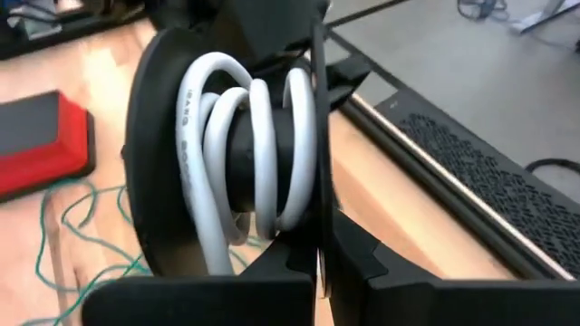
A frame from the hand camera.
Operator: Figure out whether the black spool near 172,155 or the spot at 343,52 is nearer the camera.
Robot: the black spool near 172,155
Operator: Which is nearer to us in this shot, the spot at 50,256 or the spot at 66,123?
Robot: the spot at 50,256
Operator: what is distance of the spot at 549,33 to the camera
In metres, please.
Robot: 1.824 m
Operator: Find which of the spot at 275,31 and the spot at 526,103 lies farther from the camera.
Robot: the spot at 526,103
